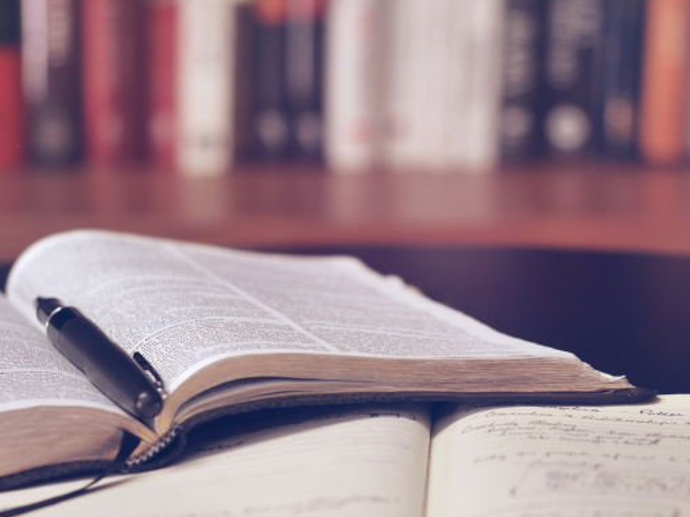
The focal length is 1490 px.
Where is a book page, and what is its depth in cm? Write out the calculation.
Pixel: (247, 304)
Edge pixels: (12, 272), (574, 357)
Apparent size = √((574 − 12)² + (357 − 272)²) = 568 px
Actual size ≈ 20.0 cm
Distance = focal length × actual size / apparent size = 1490 × 20.0 / 568 = 52.5 cm
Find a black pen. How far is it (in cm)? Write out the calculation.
Pixel: (101, 358)
Edge pixels: (37, 299), (159, 412)
Apparent size = √((159 − 37)² + (412 − 299)²) = 166 px
Actual size ≈ 5.2 cm
Distance = focal length × actual size / apparent size = 1490 × 5.2 / 166 = 46.7 cm
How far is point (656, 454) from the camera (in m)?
0.431
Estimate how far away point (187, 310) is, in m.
0.495
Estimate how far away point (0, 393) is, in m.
0.450
